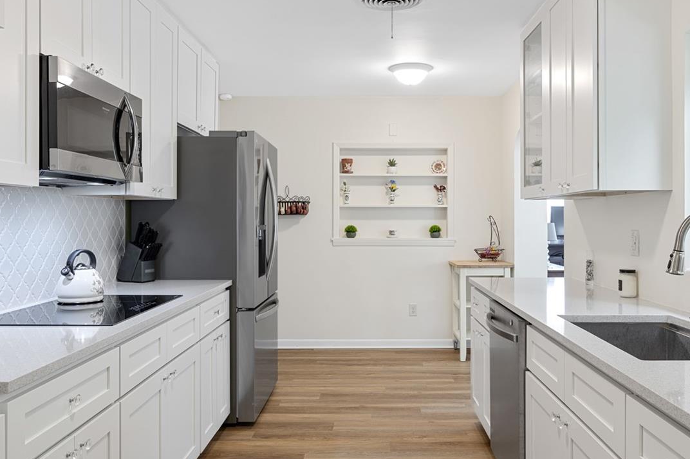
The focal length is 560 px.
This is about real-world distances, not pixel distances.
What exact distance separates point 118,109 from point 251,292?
1.40 metres

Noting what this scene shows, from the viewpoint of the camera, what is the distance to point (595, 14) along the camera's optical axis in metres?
2.34

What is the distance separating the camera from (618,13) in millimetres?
2332

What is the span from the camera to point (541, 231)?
513cm

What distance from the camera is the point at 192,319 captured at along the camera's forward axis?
2796 mm

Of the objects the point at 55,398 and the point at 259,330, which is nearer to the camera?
the point at 55,398

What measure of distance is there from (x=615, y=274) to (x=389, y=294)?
9.57 ft

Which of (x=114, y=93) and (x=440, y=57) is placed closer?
(x=114, y=93)

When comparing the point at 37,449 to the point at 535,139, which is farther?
the point at 535,139

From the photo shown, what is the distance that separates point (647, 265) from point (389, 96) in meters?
3.49

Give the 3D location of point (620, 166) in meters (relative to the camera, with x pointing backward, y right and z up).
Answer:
(-2.34, 1.19, 0.27)

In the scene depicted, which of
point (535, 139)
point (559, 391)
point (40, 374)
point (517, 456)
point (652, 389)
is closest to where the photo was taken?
point (652, 389)

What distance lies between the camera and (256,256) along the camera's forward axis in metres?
3.52

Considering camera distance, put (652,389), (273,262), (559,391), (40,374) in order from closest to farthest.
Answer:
1. (652,389)
2. (40,374)
3. (559,391)
4. (273,262)

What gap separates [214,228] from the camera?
3.47 m

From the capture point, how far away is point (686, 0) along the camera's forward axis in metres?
2.22

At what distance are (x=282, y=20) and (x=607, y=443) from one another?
2897 millimetres

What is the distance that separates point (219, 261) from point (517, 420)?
195cm

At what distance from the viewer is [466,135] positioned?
5538 mm

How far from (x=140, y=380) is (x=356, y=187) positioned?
374 centimetres

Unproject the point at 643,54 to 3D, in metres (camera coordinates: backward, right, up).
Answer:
(-2.34, 1.30, 0.76)

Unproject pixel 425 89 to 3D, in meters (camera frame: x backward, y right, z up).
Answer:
(-5.27, 0.77, 1.34)

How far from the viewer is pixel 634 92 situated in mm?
2342
